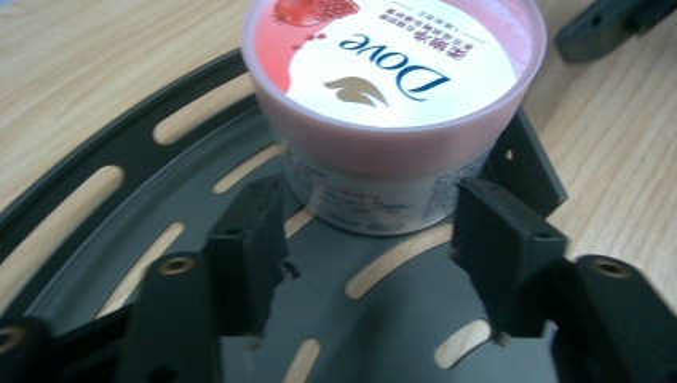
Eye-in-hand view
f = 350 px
- Taking the point at [136, 165] as the closer one, how much farther is the point at [50, 75], in centimetres?
- 6.1 centimeters
- Tell me how far into the scene the point at [508, 51] sits, measured from the camera. Answer in centimetres.
- 10.4 centimeters
- What depth does the camera see the point at [23, 284] at, in centimetres?
- 13.4 centimeters
- Farther one, the point at [417, 166] or the point at [674, 225]?
- the point at [674, 225]
- Give the 3D distance separating the point at [417, 166] and the point at [23, 284]. Answer in centimetres.
- 15.6 centimeters
- Estimate the distance from the camera to the point at [631, 227]. Answer in centimetres.
- 15.0 centimeters
